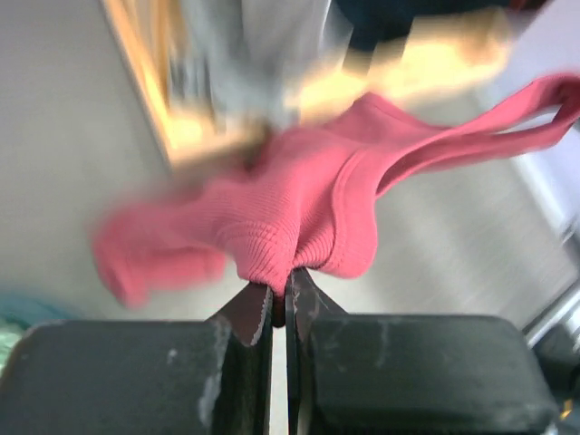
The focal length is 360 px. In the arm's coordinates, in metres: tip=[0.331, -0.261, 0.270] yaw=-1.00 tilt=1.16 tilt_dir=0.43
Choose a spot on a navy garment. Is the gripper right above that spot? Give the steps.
Navy garment: at (377, 20)
Spot straight below the gripper: (210, 295)
Gap right in the picture ≈ 0.192 m
Gap up in the picture ≈ 0.358 m
Picture right, in the arm's axes = (cos(yaw), sin(yaw)) = (cos(-1.00), sin(-1.00)) = (0.540, -0.841)
Picture up, in the arm's axes = (-sin(yaw), cos(yaw)) = (0.841, 0.540)
Move = gap right × picture right + gap up × picture up = 0.192 × (0.540, -0.841) + 0.358 × (0.841, 0.540) = (0.405, 0.032) m
Goal = tip + move = (0.331, -0.261) + (0.405, 0.032) = (0.736, -0.229) m
Length of the move = √(0.405² + 0.032²) = 0.406 m
Lined up (within 0.02 m)? 0.406 ≥ 0.02, so no
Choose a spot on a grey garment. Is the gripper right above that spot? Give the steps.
Grey garment: at (218, 72)
Spot straight below the gripper: (210, 295)
Gap right in the picture ≈ -0.010 m, ignoring height (the point only appears right of the landing spot because of the viewpoint)
Gap up in the picture ≈ 0.237 m
Picture right, in the arm's axes = (cos(yaw), sin(yaw)) = (cos(-1.00), sin(-1.00)) = (0.540, -0.841)
Picture up, in the arm's axes = (-sin(yaw), cos(yaw)) = (0.841, 0.540)
Move = gap right × picture right + gap up × picture up = -0.010 × (0.540, -0.841) + 0.237 × (0.841, 0.540) = (0.194, 0.136) m
Goal = tip + move = (0.331, -0.261) + (0.194, 0.136) = (0.525, -0.125) m
Length of the move = √(0.194² + 0.136²) = 0.237 m
Lined up (within 0.02 m)? 0.237 ≥ 0.02, so no
